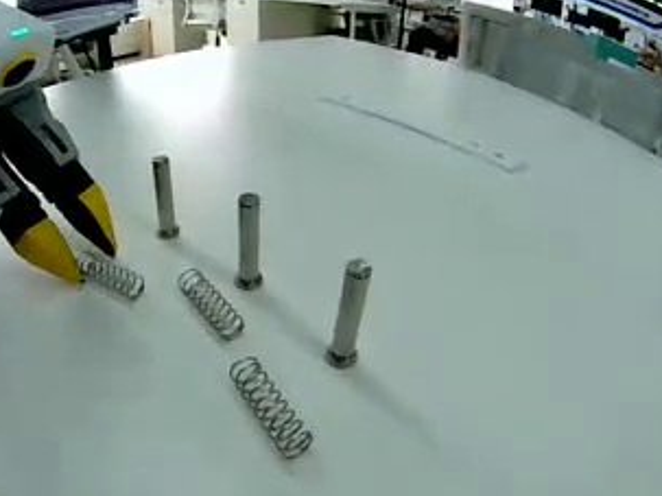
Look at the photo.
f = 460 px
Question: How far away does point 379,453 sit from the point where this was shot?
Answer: 19.3 centimetres

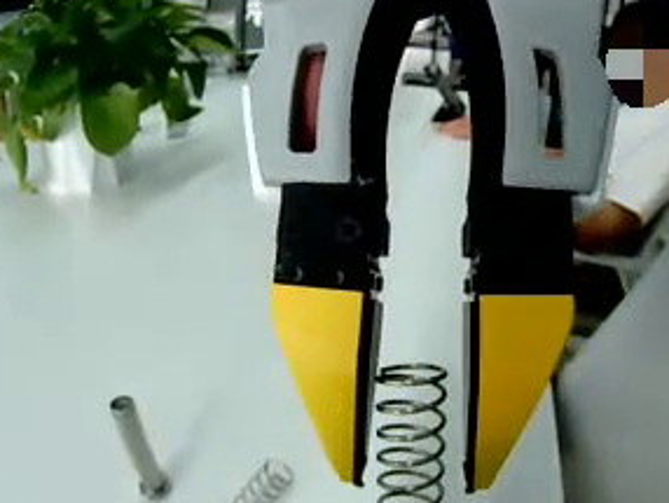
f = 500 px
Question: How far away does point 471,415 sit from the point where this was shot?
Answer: 10.0 centimetres

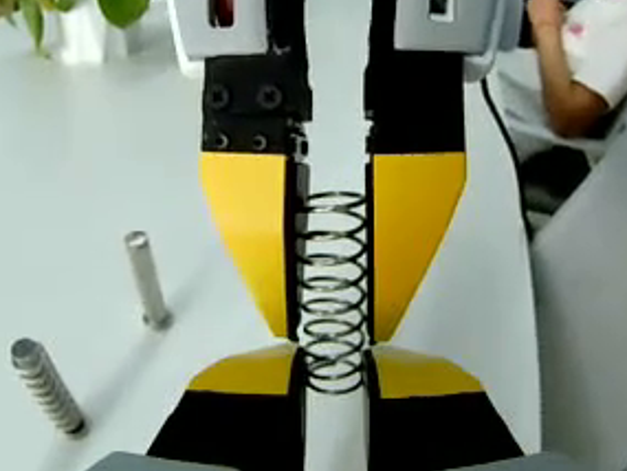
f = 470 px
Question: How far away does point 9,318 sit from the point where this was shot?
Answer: 22.9 centimetres

